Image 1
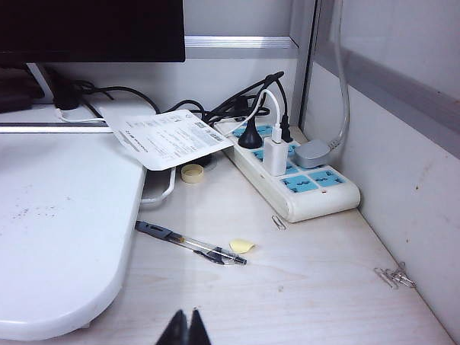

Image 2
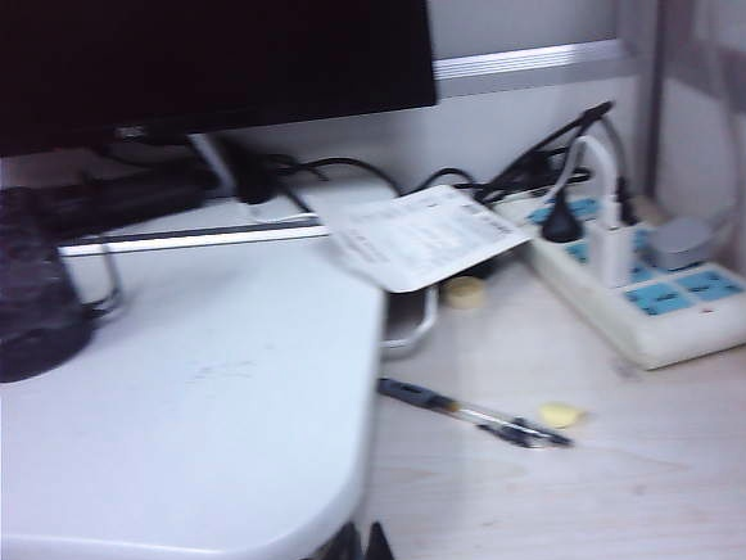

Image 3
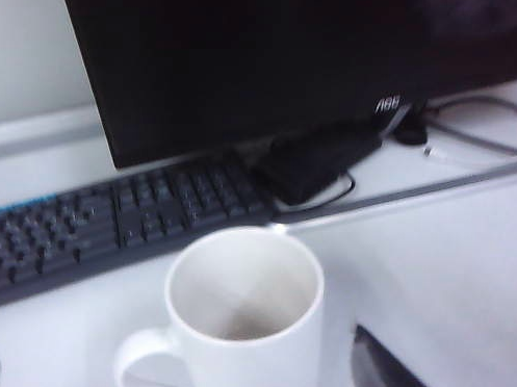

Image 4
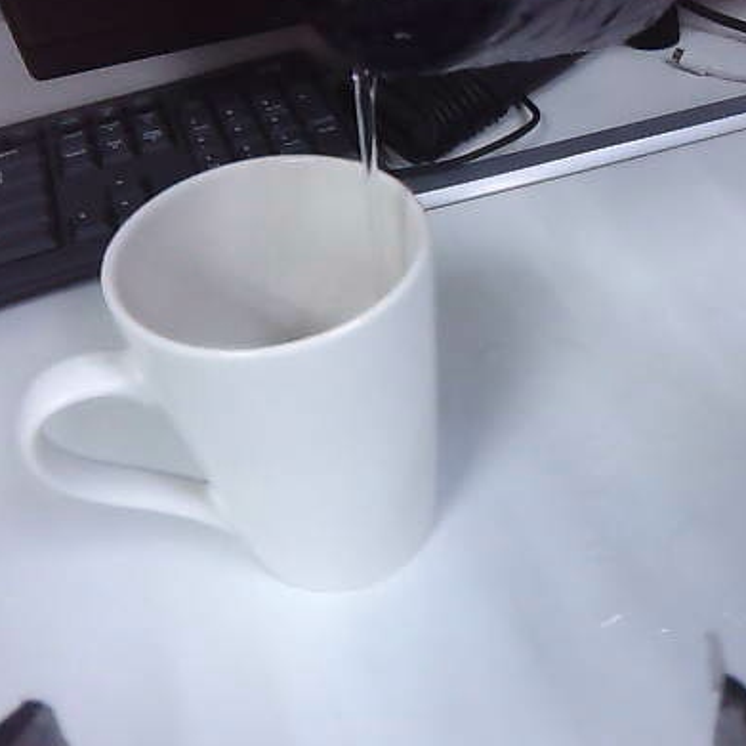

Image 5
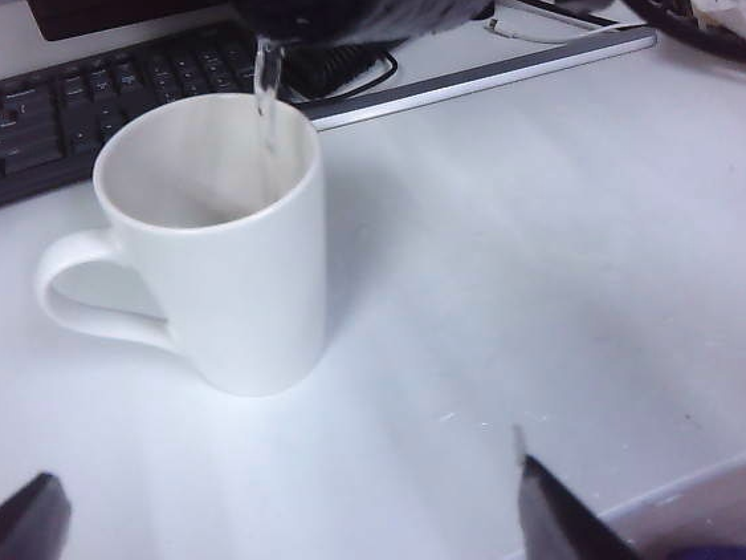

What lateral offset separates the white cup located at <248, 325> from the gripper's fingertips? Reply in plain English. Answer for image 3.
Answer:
Roughly 1.2 inches right for the white cup located at <248, 325>.
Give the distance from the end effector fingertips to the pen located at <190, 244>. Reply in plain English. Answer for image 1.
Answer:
Around 11.1 inches to the pen located at <190, 244>.
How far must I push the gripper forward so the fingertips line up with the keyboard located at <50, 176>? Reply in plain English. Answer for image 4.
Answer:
14.1 inches or so.
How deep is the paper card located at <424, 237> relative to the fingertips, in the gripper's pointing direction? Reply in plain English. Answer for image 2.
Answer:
The paper card located at <424, 237> is 14.1 inches ahead.
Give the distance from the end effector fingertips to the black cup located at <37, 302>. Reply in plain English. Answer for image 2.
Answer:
I estimate 13.5 inches.
